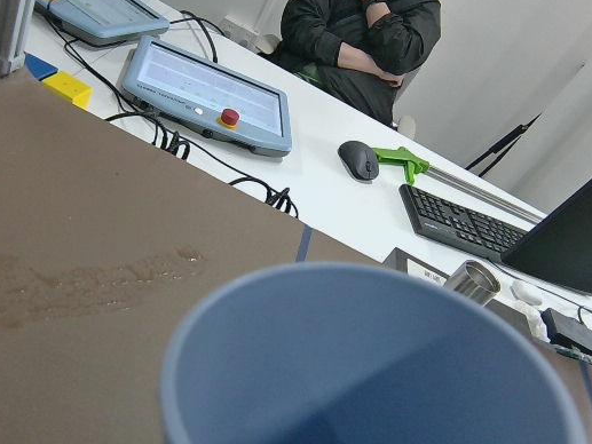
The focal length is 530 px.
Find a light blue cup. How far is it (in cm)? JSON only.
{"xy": [310, 371], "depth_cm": 15.2}
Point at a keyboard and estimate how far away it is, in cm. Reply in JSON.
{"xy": [440, 220], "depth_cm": 99.4}
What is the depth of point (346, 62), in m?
1.575
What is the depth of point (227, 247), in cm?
53.9
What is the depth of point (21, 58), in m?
0.568
